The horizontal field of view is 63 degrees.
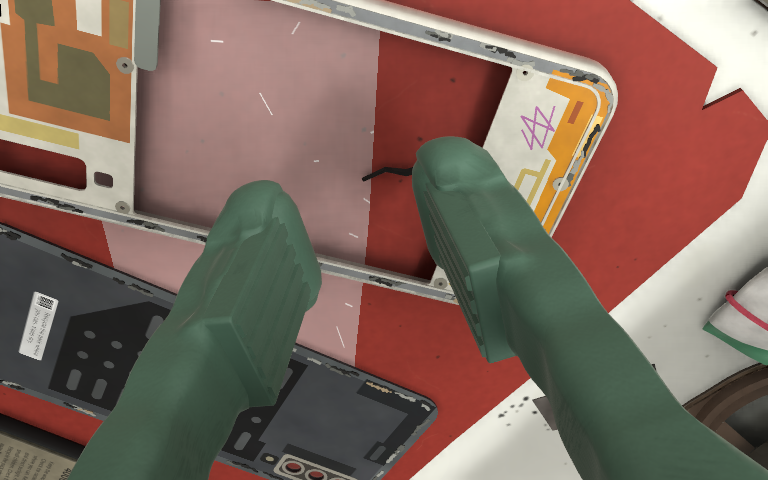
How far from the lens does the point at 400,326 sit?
0.640 feet

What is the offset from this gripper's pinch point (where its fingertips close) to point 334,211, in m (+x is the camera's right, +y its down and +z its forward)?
(-0.009, -0.004, 0.037)

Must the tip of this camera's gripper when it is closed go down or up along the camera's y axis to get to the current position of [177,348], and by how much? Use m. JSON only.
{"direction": "down", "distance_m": 0.021}

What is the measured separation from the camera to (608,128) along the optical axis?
15.4 centimetres

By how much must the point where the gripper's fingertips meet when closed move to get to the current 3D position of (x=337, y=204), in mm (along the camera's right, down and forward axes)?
(-8, -5, 35)

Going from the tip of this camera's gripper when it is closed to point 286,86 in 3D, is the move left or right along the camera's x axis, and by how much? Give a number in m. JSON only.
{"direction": "left", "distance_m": 0.019}

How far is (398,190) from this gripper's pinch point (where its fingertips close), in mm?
34

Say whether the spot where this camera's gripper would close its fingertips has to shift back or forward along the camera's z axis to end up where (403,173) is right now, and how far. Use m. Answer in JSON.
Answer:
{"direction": "forward", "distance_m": 0.026}

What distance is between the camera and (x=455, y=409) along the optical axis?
0.216 meters

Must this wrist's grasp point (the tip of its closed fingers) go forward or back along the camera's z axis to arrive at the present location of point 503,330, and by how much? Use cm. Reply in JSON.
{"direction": "back", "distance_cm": 3.2}

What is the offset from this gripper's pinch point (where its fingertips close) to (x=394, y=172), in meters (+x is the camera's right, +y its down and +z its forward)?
(0.007, -0.013, 0.026)

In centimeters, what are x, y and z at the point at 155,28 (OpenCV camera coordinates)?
(-5.1, -4.7, 13.9)

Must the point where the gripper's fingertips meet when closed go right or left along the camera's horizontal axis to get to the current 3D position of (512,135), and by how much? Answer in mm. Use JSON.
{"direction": "right", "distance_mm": 35}

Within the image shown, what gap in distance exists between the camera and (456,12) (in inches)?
5.52

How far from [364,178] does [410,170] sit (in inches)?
0.48

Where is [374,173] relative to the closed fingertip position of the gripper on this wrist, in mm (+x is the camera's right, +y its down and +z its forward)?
(2, -13, 27)

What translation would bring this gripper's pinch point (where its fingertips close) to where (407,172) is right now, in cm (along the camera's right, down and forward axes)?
(1.0, -1.3, 2.6)

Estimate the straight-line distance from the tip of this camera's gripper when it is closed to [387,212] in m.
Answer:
0.036
